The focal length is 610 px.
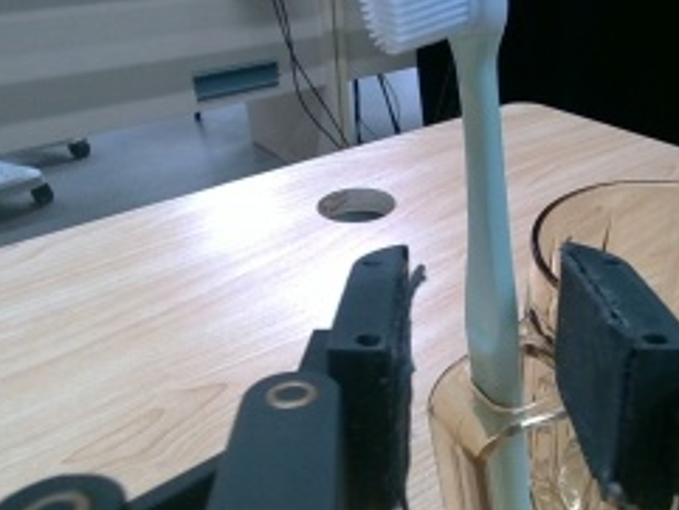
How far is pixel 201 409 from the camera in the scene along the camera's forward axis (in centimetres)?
24.6

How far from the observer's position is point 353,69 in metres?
1.649

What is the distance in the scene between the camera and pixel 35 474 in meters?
0.228

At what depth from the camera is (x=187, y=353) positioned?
10.96 inches

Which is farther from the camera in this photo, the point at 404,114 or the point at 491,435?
the point at 404,114

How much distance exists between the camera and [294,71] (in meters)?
1.562

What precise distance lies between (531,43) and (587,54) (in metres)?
0.176

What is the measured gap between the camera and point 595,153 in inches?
17.50

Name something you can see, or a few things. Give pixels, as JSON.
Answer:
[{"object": "upright toothbrush", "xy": [488, 274]}]

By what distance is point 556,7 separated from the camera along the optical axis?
50.68 inches

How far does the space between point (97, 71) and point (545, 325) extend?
1.386m

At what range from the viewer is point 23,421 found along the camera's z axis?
25.1 cm

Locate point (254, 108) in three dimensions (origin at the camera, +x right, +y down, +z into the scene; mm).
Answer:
(-265, -475, 2046)

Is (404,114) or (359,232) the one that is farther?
(404,114)

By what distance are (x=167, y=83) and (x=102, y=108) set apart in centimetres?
14.6

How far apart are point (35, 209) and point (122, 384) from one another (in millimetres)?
1702

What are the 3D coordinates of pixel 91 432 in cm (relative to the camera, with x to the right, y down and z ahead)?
(-9.2, 6.7, 24.3)

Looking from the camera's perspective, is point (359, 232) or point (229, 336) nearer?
point (229, 336)
